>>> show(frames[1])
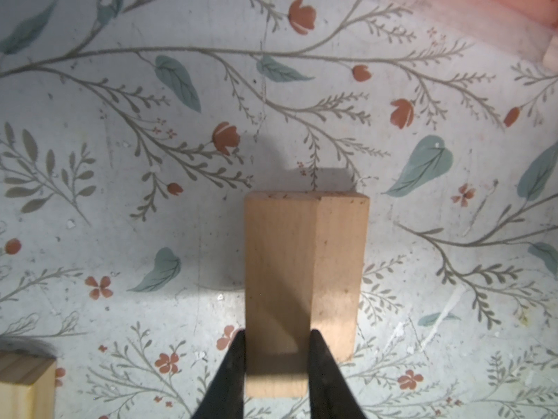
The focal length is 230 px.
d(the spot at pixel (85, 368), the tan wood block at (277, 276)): 12 cm
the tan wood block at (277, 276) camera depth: 8 cm
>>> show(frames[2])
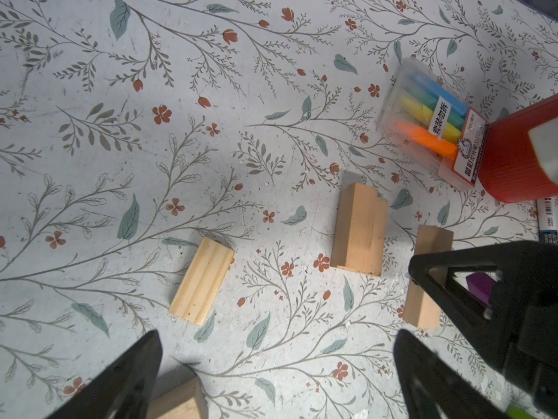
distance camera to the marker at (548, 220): 32 cm
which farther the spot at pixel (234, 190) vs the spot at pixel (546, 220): The spot at pixel (546, 220)
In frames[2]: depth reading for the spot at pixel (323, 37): 27 cm
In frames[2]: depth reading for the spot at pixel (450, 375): 7 cm
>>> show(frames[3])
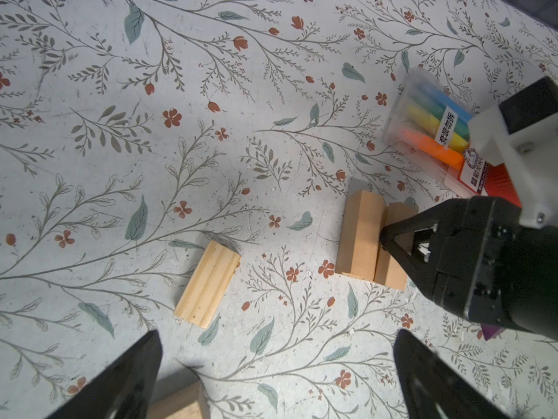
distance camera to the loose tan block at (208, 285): 19 cm
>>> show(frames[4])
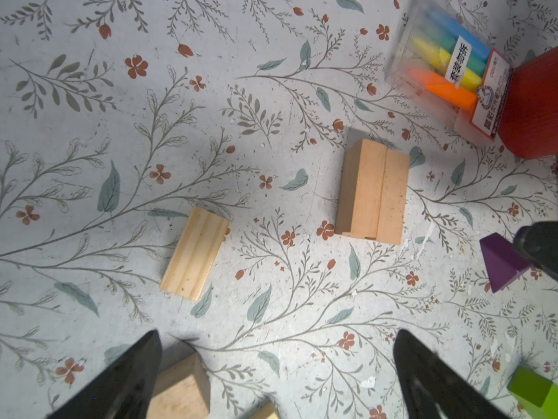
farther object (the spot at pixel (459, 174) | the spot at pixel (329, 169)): The spot at pixel (459, 174)
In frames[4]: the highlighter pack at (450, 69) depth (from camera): 24 cm
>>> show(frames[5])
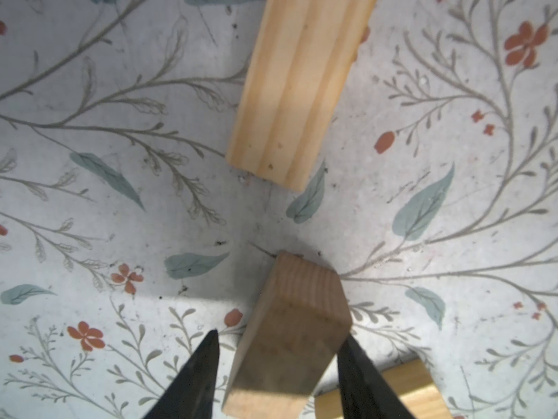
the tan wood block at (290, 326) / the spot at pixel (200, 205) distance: 6 cm
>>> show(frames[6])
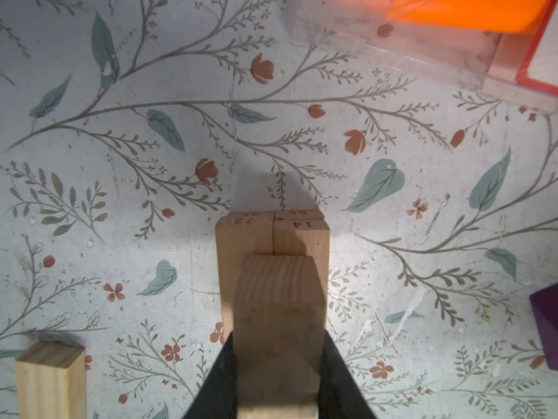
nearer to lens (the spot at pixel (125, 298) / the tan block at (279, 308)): The tan block at (279, 308)
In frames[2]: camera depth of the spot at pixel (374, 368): 23 cm
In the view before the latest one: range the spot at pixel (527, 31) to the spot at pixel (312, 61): 7 cm
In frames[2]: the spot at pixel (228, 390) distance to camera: 20 cm
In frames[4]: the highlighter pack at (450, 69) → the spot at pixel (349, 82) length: 11 cm
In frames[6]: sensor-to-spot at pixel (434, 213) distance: 13 cm
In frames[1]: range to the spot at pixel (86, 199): 10 cm
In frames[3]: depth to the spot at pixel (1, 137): 18 cm
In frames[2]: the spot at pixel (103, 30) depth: 21 cm
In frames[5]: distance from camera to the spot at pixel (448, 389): 12 cm
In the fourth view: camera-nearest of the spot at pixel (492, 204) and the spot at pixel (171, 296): The spot at pixel (171, 296)
